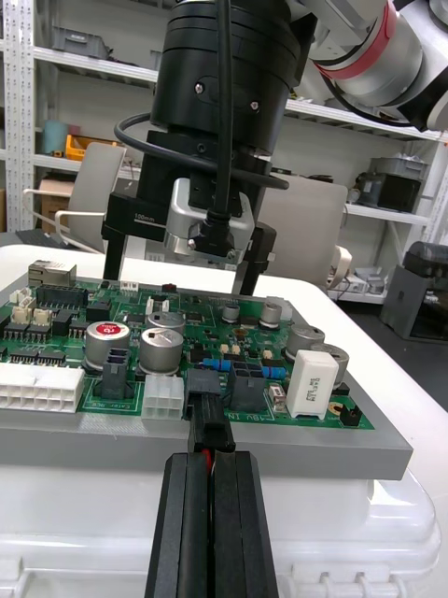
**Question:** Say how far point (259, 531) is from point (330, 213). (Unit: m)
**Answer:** approximately 1.88 m

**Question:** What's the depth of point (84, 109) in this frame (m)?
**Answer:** approximately 2.45 m

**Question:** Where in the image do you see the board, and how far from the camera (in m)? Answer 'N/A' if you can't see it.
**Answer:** (56, 319), 0.18 m

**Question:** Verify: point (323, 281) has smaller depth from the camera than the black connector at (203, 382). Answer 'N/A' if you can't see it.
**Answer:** no

